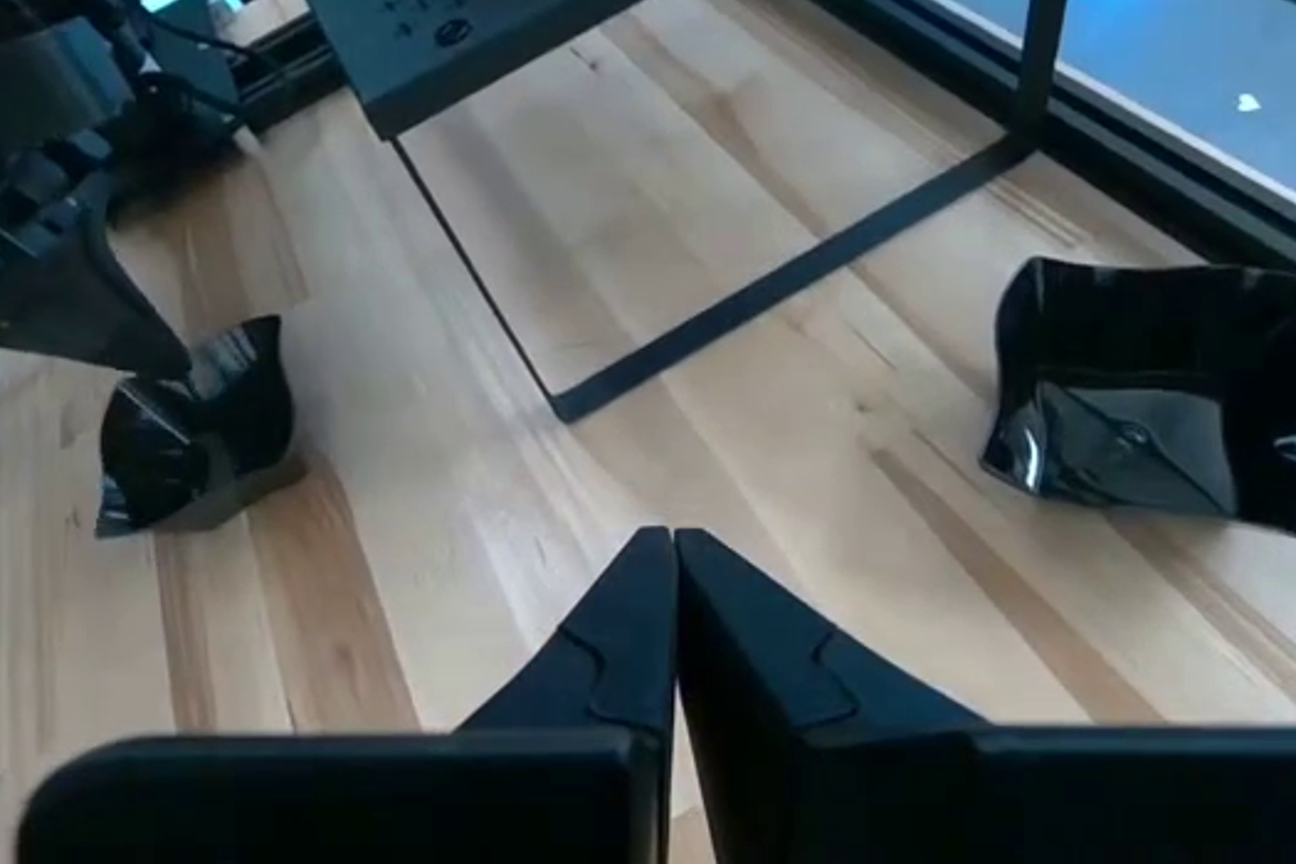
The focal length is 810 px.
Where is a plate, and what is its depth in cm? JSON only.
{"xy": [196, 433], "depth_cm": 33.0}
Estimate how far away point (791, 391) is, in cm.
29.6
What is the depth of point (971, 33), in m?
0.349
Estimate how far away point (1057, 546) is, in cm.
24.1
